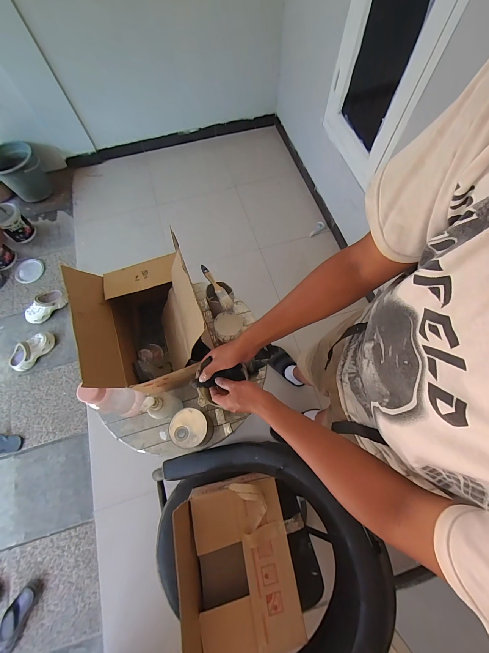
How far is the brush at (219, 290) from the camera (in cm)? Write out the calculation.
Edges: (203, 264), (228, 311)
True span across the view ≈ 16.9 cm
Span in the image = sqrt((228 - 203)^2 + (311 - 264)^2) = 53 px
Focal length ≈ 270 px
Distance = focal length * true span / span in the image = 270 * 16.9 / 53 = 86.1 cm
